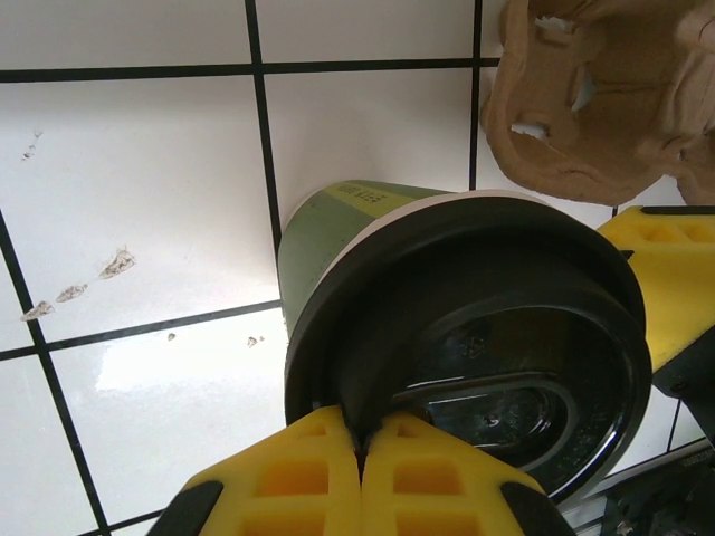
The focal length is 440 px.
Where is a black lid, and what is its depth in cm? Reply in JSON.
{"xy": [485, 313], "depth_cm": 7.8}
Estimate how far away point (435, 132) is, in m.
0.205
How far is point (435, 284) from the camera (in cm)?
8.2
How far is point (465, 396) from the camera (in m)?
0.093
